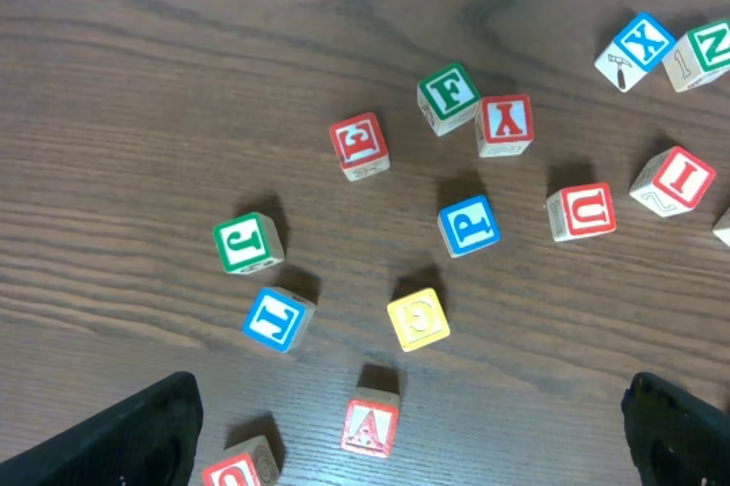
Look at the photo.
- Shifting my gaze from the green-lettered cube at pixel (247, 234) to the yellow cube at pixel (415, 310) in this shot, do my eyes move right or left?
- right
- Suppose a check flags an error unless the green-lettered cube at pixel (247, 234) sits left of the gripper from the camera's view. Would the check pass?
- yes
